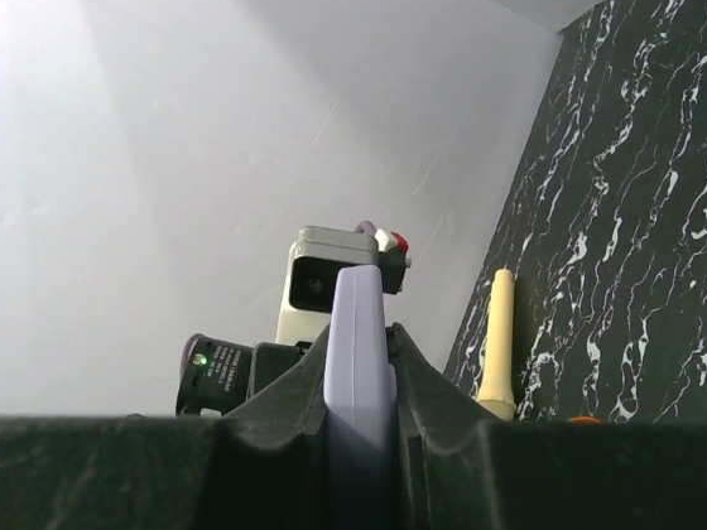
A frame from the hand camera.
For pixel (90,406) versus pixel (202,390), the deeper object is pixel (90,406).
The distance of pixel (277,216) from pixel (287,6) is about 13.2 inches.
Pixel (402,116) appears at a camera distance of 32.9 inches.
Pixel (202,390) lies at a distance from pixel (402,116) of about 25.4 inches.
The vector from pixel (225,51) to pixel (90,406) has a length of 23.0 inches.
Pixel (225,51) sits 30.6 inches from the camera.
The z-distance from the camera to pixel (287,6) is 31.2 inches.
